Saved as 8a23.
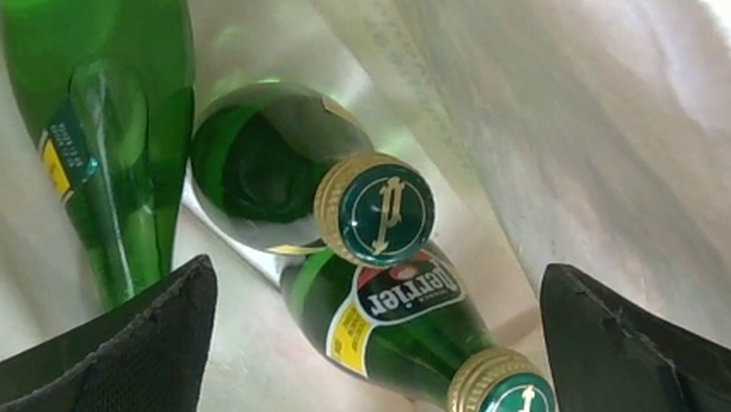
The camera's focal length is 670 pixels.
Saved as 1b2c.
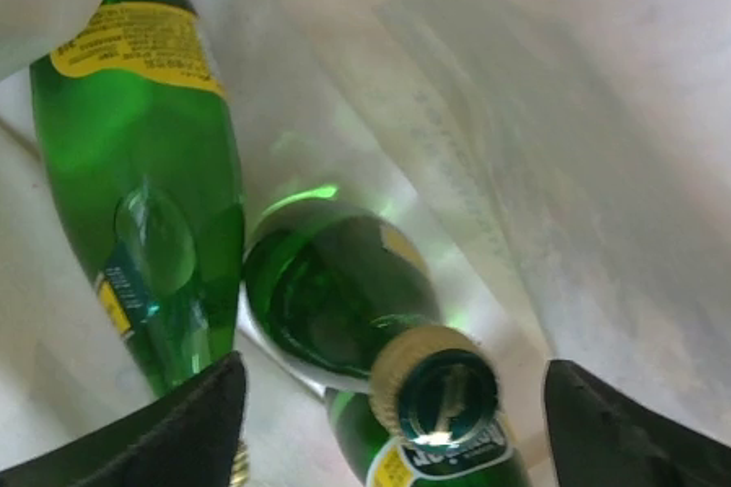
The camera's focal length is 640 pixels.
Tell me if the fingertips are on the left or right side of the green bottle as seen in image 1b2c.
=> right
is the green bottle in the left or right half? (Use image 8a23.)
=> left
